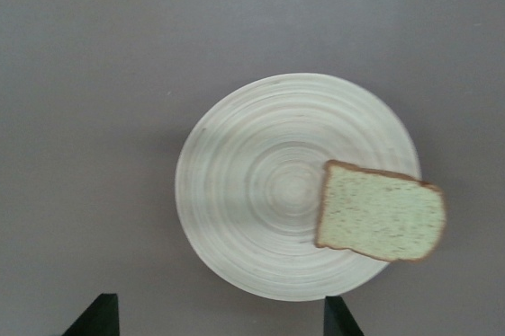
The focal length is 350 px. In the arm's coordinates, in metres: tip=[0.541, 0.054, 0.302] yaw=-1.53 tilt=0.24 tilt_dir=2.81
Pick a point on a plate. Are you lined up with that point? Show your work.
Plate: pixel (253, 158)
Where the gripper would land: (256, 150)
Gap right in the picture ≈ -0.004 m
Gap up in the picture ≈ -0.011 m
Picture right, in the arm's axes = (cos(yaw), sin(yaw)) = (cos(-1.53), sin(-1.53)) = (0.041, -0.999)
Picture up, in the arm's axes = (-sin(yaw), cos(yaw)) = (0.999, 0.041)
Move = gap right × picture right + gap up × picture up = -0.004 × (0.041, -0.999) + (-0.011) × (0.999, 0.041) = (-0.011, 0.004) m
Goal = tip + move = (0.541, 0.054) + (-0.011, 0.004) = (0.530, 0.058) m
Length of the move = √((-0.011)² + 0.004²) = 0.012 m
Lined up (within 0.02 m)? 0.012 < 0.02, so yes
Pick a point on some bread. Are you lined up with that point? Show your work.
Bread: pixel (384, 216)
Where the gripper would land: (256, 150)
Gap right in the picture ≈ 0.154 m
Gap up in the picture ≈ -0.072 m
Picture right, in the arm's axes = (cos(yaw), sin(yaw)) = (cos(-1.53), sin(-1.53)) = (0.041, -0.999)
Picture up, in the arm's axes = (-sin(yaw), cos(yaw)) = (0.999, 0.041)
Move = gap right × picture right + gap up × picture up = 0.154 × (0.041, -0.999) + (-0.072) × (0.999, 0.041) = (-0.066, -0.157) m
Goal = tip + move = (0.541, 0.054) + (-0.066, -0.157) = (0.475, -0.103) m
Length of the move = √((-0.066)² + (-0.157)²) = 0.170 m
Lined up (within 0.02 m)? 0.170 ≥ 0.02, so no
